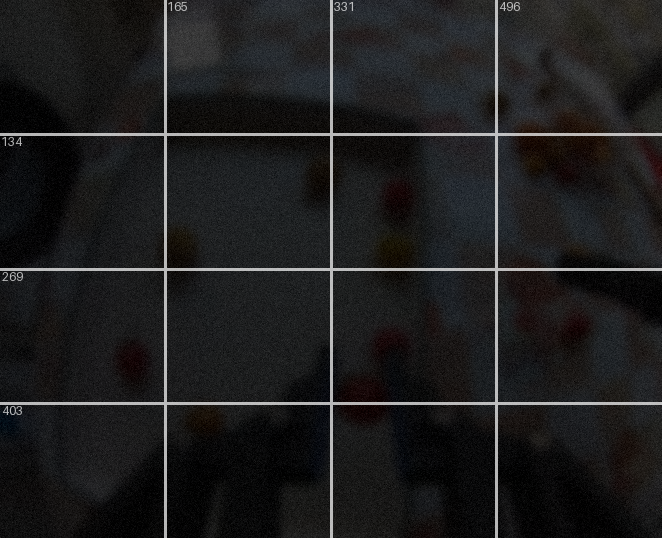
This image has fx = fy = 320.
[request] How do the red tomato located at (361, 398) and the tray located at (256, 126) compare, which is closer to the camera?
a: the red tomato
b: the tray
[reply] a
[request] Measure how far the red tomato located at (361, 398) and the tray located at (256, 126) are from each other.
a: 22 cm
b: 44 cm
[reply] a
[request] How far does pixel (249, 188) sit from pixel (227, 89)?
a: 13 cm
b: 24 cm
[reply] a
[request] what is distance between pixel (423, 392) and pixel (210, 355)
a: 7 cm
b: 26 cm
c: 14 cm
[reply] c
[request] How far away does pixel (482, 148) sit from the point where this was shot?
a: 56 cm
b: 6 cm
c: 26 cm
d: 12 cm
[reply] c
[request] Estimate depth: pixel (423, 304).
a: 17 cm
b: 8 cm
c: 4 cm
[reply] a
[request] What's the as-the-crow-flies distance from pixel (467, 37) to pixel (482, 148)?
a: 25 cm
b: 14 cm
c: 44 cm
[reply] a
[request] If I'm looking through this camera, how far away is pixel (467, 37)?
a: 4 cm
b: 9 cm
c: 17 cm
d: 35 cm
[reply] d
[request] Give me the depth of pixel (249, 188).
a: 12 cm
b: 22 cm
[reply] b
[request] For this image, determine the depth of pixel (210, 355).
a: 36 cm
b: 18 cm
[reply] b
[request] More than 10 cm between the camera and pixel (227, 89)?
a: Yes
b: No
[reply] a
